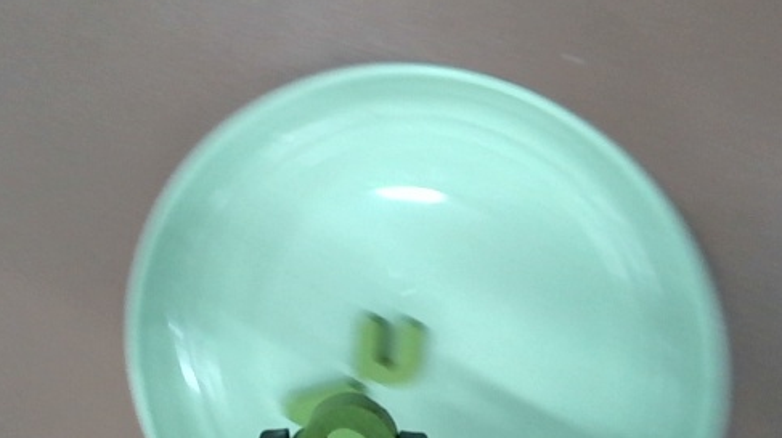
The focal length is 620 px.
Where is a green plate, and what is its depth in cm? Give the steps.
Pixel: (437, 196)
Endpoints: (137, 255), (724, 345)
Span in the image = sqrt((724 - 137)^2 + (345 - 255)^2) = 594 px
Real span ≈ 19.7 cm
Depth = focal length * real span / span in the image = 620 * 19.7 / 594 = 20.6 cm
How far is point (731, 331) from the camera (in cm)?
20.5
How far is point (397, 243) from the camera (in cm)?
21.9
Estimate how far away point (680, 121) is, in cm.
19.9
